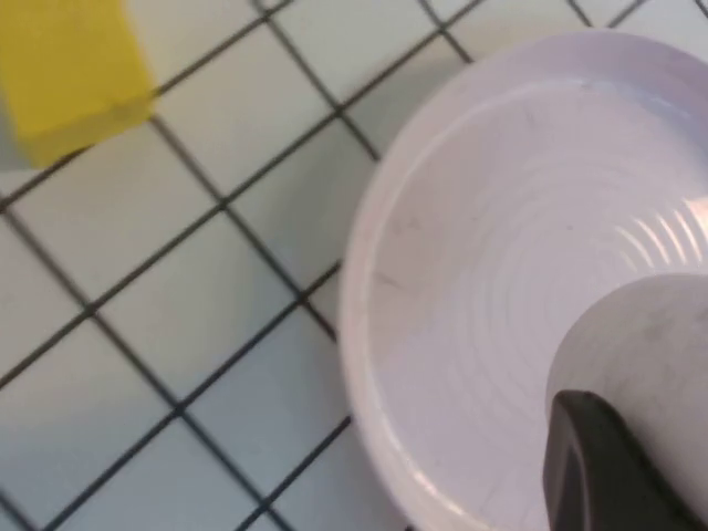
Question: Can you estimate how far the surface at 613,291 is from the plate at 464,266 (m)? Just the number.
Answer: 0.065

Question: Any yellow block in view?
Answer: Yes

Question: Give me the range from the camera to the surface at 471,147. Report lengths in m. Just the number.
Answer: 0.264

